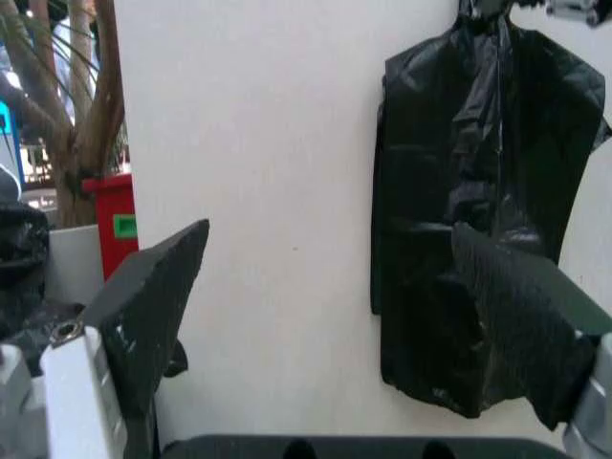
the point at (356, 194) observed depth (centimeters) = 51.9
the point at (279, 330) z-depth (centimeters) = 56.1
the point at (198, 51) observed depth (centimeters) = 48.5
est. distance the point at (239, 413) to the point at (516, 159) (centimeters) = 57.9
